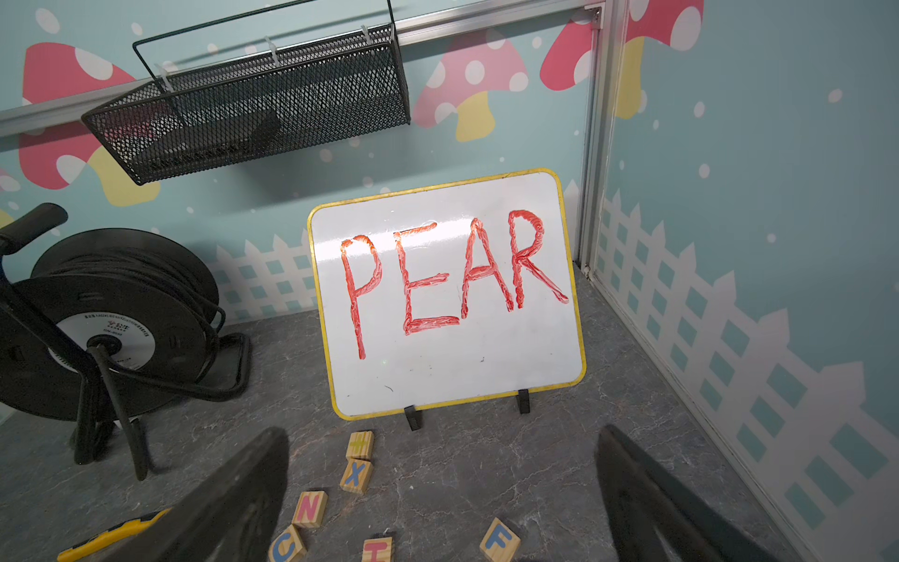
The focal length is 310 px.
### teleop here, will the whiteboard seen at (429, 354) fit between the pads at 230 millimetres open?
no

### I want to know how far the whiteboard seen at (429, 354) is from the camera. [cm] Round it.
44 centimetres

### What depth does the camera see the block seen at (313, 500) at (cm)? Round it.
37 centimetres

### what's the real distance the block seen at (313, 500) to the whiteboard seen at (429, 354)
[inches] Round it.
8 inches

